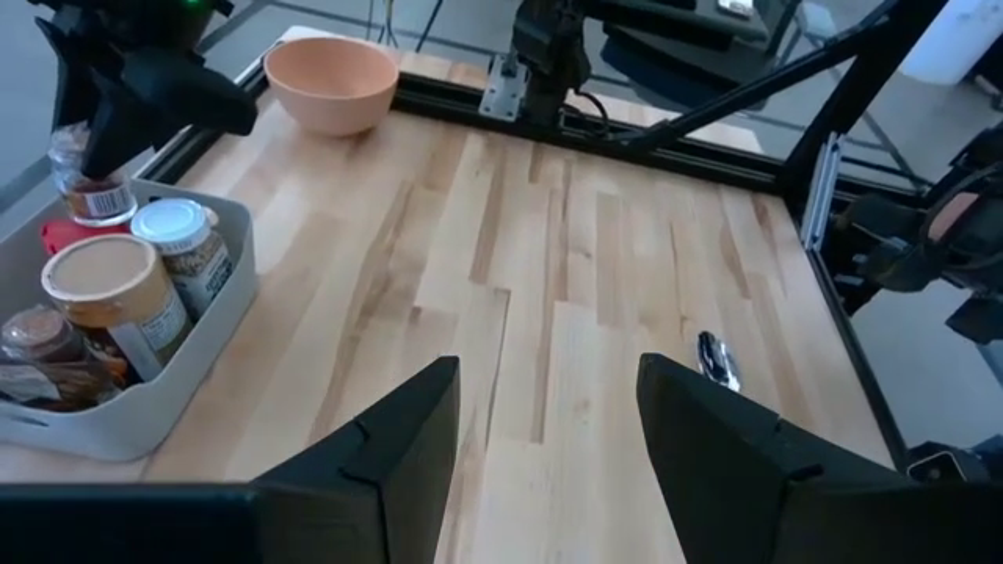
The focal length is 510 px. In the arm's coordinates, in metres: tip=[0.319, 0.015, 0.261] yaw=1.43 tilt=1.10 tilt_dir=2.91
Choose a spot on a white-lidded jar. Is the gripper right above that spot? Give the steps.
White-lidded jar: pixel (173, 226)
Going straight down, the gripper lands: below the image
Offset right in the image ≈ -0.210 m
Offset up in the image ≈ 0.198 m
Image right, in the arm's axes = (cos(yaw), sin(yaw)) = (cos(1.43), sin(1.43)) = (0.140, 0.990)
Image up, in the arm's axes = (-sin(yaw), cos(yaw)) = (-0.990, 0.140)
Move = offset right · image right + offset up · image up = -0.210 · (0.140, 0.990) + 0.198 · (-0.990, 0.140) = (-0.225, -0.180) m
Target = tip + move = (0.319, 0.015) + (-0.225, -0.180) = (0.094, -0.165) m
Length of the move = √((-0.225)² + (-0.180)²) = 0.288 m
Lined up (within 0.02 m)? 0.288 ≥ 0.02, so no
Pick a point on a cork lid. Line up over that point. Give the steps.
Cork lid: pixel (105, 263)
Going straight down, the gripper lands: below the image
Offset right in the image ≈ -0.230 m
Offset up in the image ≈ 0.156 m
Image right, in the arm's axes = (cos(yaw), sin(yaw)) = (cos(1.43), sin(1.43)) = (0.140, 0.990)
Image up, in the arm's axes = (-sin(yaw), cos(yaw)) = (-0.990, 0.140)
Move = offset right · image right + offset up · image up = -0.230 · (0.140, 0.990) + 0.156 · (-0.990, 0.140) = (-0.187, -0.206) m
Target = tip + move = (0.319, 0.015) + (-0.187, -0.206) = (0.132, -0.191) m
Length of the move = √((-0.187)² + (-0.206)²) = 0.278 m
Lined up before the move (within 0.02 m)? 0.278 ≥ 0.02, so no
